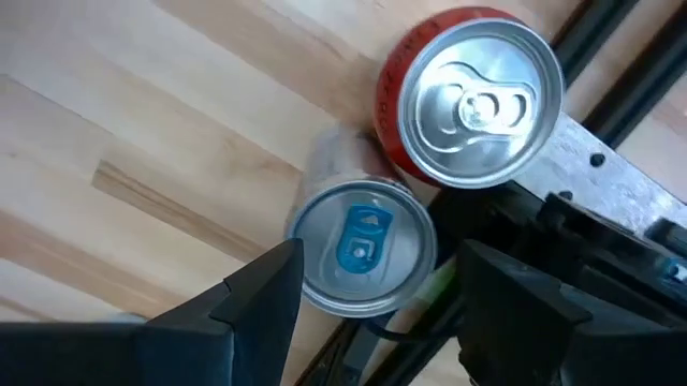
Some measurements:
If this image were rotated a full 360 degrees, on which side of the silver-blue can @ [362, 247] would the red can @ [471, 98] be, right or left?
A) left B) right
-> B)
If you pull the red can @ [471, 98] toward the centre of the photo, on which side of it are you, left or right?
A) right B) left
-> B)
